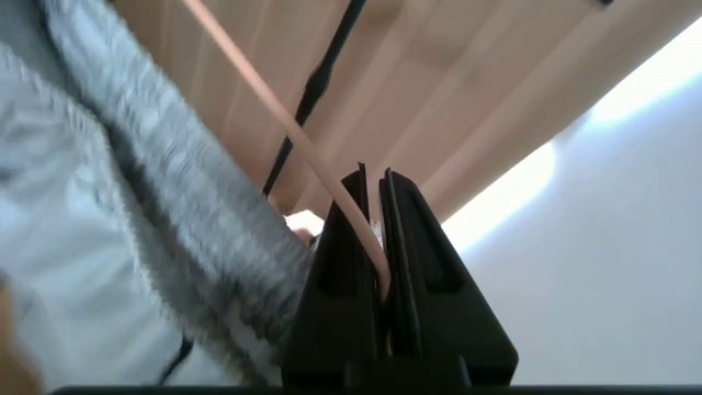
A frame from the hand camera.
Prompt: Is the distance from the camera to the spot at (558,180) greater than the distance to the spot at (256,17)? Return a boolean.
Response: True

Prompt: Can you tell how much farther the camera is from the spot at (457,187) than from the spot at (210,93)?
Response: Approx. 0.229 m.

Prompt: How far off is the spot at (636,188) from whoever took this picture?
Response: Approx. 0.799 m.

